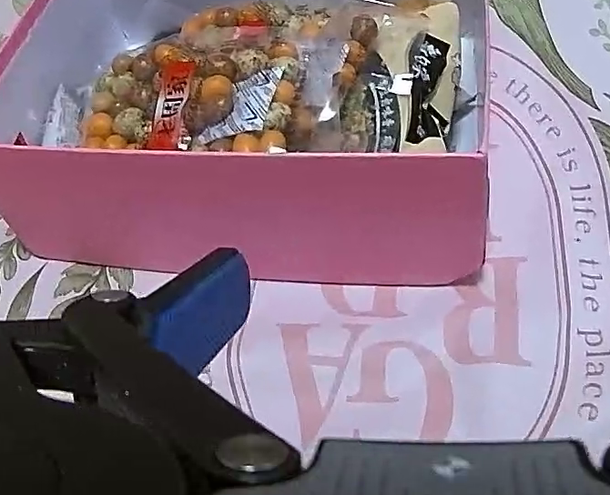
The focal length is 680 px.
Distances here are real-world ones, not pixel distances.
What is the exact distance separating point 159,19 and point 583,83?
32.1cm

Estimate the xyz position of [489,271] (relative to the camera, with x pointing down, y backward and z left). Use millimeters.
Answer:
(15, -366, -100)

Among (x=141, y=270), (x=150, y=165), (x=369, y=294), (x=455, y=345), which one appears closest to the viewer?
(x=150, y=165)

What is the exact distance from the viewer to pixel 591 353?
324mm

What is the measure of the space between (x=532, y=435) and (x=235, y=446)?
272 mm

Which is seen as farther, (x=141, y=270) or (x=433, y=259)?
(x=141, y=270)

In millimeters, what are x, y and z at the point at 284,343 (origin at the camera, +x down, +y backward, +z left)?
(51, -362, 12)

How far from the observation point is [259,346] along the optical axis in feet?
1.191

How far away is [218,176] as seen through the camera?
314 millimetres

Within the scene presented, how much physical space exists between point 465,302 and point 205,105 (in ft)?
0.563

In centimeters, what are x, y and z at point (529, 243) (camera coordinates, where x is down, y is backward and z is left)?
(0.0, -37.2, -12.6)

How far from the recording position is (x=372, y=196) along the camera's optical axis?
1.012 ft

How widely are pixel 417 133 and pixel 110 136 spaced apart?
0.171 metres

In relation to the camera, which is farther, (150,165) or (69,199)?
(69,199)

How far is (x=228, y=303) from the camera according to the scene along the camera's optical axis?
0.443 ft

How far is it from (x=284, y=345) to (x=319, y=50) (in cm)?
16.1

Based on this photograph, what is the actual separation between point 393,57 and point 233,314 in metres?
0.264

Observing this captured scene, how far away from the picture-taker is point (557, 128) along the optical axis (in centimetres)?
41.1

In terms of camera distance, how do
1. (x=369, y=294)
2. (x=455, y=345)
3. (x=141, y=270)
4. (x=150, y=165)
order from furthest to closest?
1. (x=141, y=270)
2. (x=369, y=294)
3. (x=455, y=345)
4. (x=150, y=165)

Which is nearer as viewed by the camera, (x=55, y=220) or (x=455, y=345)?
(x=455, y=345)

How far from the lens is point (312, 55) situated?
0.362m

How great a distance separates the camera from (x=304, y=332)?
0.364 meters

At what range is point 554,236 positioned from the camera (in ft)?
1.218
